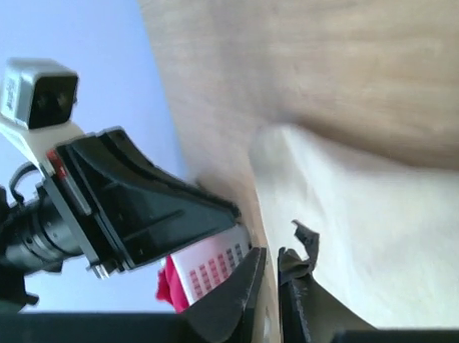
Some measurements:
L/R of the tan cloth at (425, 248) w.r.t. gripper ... right
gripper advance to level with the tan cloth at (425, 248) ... 2.3 cm
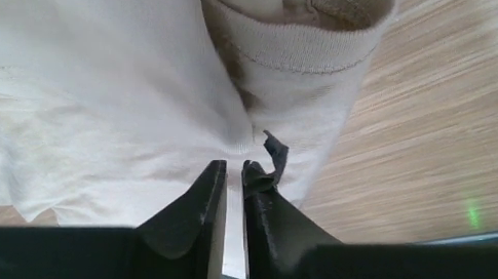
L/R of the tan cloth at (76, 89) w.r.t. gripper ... left
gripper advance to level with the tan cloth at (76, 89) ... 3.3 cm
